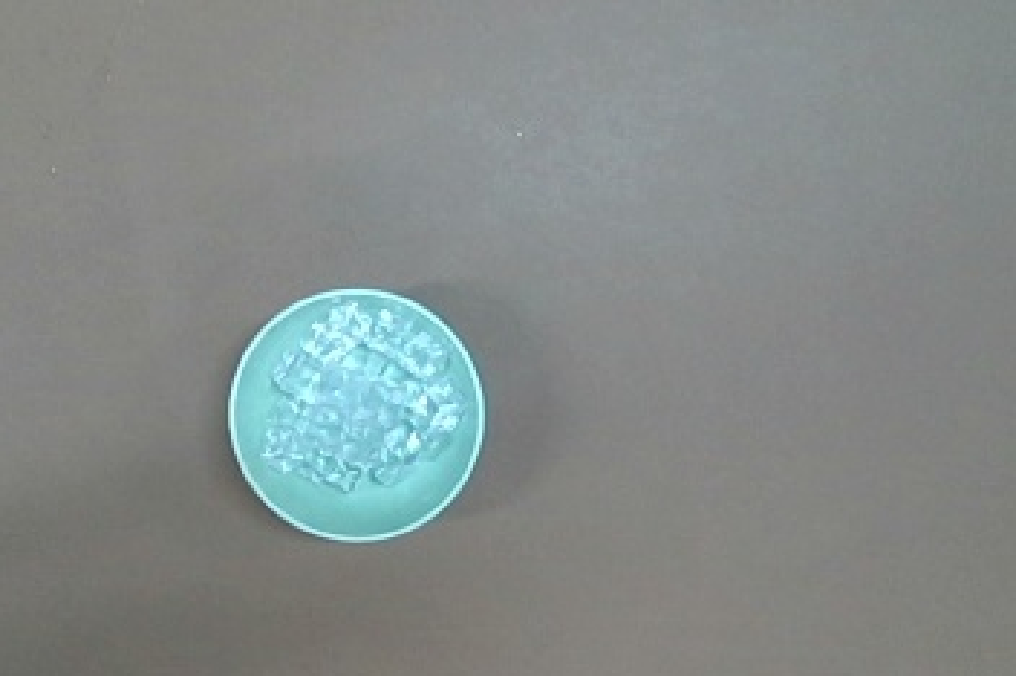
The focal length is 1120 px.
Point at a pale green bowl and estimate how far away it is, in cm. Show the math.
Position in the image: (246, 379)
Edge pixels: (229, 416), (486, 416)
Size in pixels = 486 - 229 = 257 px
Actual size ~ 13.8 cm
Distance = focal length * actual size / size in pixels = 1120 * 13.8 / 257 = 60.1 cm
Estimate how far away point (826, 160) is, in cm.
62.0
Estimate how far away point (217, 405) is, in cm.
64.0
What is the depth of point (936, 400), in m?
0.637
